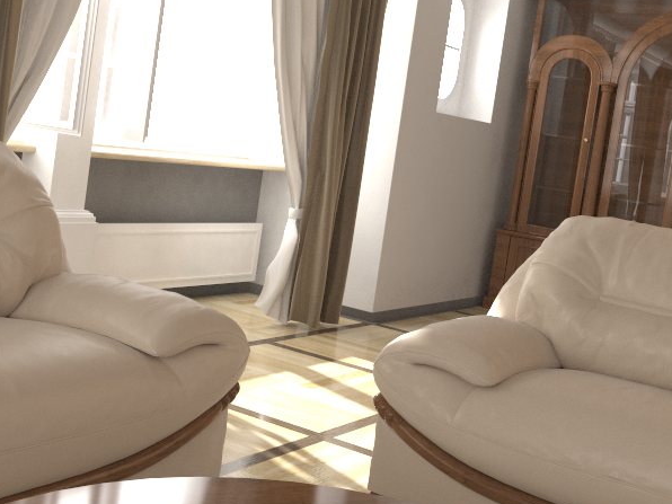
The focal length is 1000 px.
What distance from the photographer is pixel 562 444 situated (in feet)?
8.03

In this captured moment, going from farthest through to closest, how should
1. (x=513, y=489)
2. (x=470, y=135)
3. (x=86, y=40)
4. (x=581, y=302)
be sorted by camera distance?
(x=470, y=135) > (x=86, y=40) > (x=581, y=302) > (x=513, y=489)

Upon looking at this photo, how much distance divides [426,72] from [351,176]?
821mm

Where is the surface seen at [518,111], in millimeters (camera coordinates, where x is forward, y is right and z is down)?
(6916, 1276, -987)

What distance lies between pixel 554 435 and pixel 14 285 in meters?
1.43

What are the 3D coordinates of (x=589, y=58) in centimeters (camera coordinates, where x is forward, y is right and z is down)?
(642, 166, -127)

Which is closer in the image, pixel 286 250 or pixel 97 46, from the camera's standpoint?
pixel 97 46

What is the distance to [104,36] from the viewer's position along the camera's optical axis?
171 inches

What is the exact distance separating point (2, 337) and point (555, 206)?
4.85 m

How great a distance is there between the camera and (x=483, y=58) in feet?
21.6

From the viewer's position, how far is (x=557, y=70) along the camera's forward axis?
6.55 meters

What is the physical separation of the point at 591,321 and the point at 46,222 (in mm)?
1583

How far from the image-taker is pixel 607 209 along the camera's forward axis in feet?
21.0

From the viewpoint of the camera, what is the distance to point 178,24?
17.7 ft

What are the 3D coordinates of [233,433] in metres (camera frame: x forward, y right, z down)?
(3.40, -0.34, 0.61)

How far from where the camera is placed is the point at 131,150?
5123 mm

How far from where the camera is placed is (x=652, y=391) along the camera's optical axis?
2.68 metres

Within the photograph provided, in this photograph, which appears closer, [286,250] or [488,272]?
[286,250]

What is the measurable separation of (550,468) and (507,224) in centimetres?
438

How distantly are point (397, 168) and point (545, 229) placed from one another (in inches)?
58.2

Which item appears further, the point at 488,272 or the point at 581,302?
the point at 488,272

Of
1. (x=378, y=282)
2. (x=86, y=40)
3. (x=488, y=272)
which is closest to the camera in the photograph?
(x=86, y=40)

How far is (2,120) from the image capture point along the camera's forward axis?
3.42 metres
